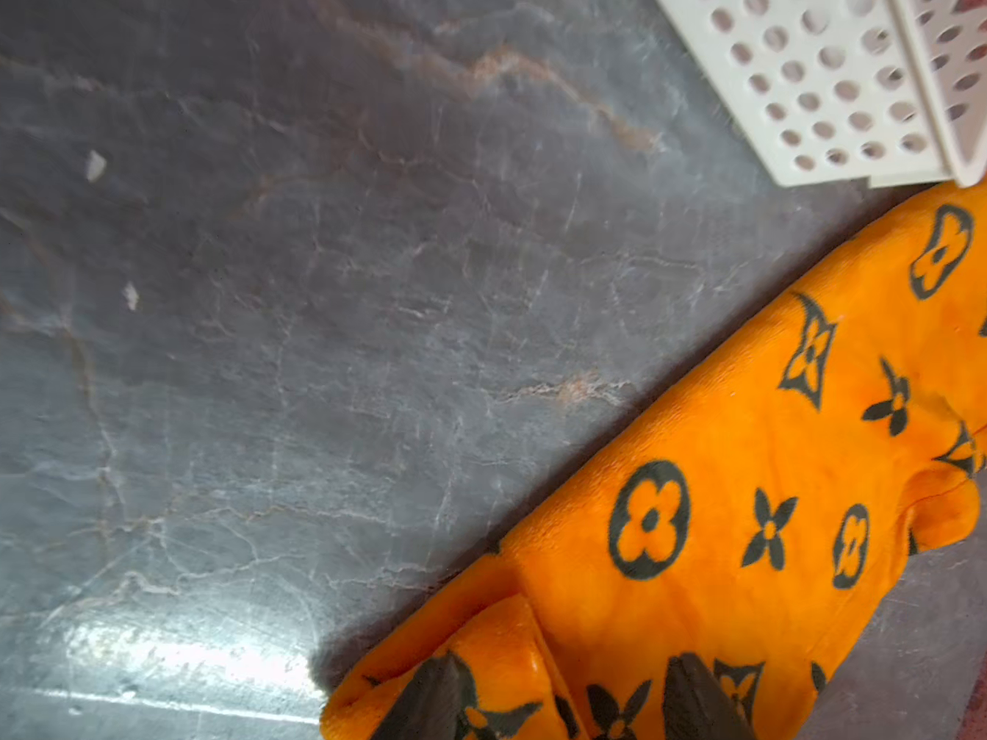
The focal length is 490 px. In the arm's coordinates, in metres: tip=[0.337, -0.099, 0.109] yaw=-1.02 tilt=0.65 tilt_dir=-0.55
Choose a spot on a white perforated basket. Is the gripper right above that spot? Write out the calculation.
White perforated basket: pixel (862, 79)
Going straight down, the gripper lands at: (406, 504)
Gap right in the picture: about 0.155 m
Gap up in the picture: about 0.141 m
Picture right, in the arm's axes = (cos(yaw), sin(yaw)) = (cos(-1.02), sin(-1.02)) = (0.523, -0.852)
Picture up, in the arm's axes = (-sin(yaw), cos(yaw)) = (0.852, 0.523)
Move = gap right * picture right + gap up * picture up = 0.155 * (0.523, -0.852) + 0.141 * (0.852, 0.523) = (0.201, -0.058) m
New position = tip + move = (0.337, -0.099) + (0.201, -0.058) = (0.538, -0.157) m
Length of the move = sqrt(0.201^2 + (-0.058)^2) = 0.209 m
Lined up (within 0.02 m)? 0.209 >= 0.02, so no
